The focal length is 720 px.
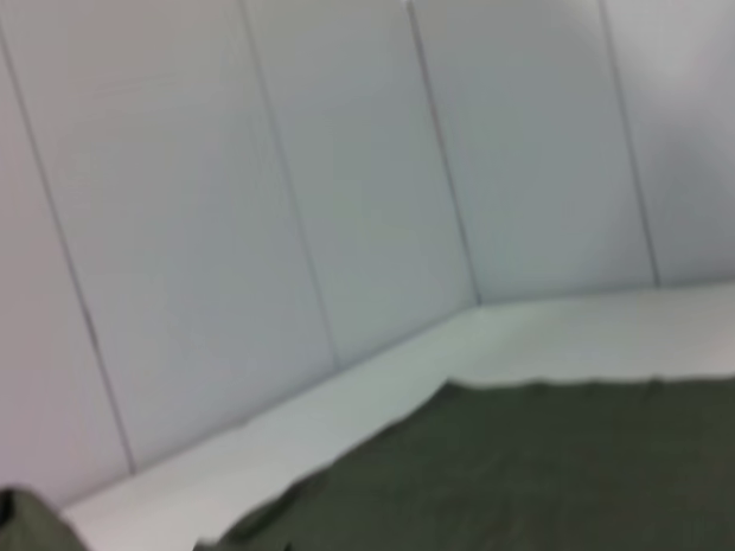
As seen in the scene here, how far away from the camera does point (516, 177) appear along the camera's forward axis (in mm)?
1314

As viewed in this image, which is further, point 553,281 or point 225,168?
point 553,281

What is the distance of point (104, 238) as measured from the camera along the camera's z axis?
3.153ft

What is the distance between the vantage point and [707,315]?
94.2cm

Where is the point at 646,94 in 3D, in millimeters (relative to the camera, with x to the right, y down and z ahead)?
(432, -281, 1114)

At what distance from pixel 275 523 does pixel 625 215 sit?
80.7 centimetres

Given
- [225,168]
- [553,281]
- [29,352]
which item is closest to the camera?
[29,352]

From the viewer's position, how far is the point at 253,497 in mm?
765

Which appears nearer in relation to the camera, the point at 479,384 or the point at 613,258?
the point at 479,384

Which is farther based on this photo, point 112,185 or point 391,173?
point 391,173

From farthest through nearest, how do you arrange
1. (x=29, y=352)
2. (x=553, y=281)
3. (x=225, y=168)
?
1. (x=553, y=281)
2. (x=225, y=168)
3. (x=29, y=352)

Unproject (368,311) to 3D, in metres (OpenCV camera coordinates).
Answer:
(0.001, 0.063, 1.276)

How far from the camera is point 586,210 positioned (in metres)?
1.24

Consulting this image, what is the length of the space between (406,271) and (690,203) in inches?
19.54

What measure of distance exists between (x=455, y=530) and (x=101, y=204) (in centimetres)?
65.4

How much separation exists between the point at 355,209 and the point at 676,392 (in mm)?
686

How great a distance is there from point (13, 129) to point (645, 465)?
799mm

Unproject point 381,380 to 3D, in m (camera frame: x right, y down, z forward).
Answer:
(0.021, 0.161, 1.090)

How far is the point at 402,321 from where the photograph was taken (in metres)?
1.33

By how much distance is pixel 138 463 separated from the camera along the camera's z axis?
97.8 centimetres

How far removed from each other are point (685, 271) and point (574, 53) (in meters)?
0.40

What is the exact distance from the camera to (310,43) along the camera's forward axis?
121.1 centimetres

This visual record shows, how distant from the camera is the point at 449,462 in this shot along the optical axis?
697 millimetres
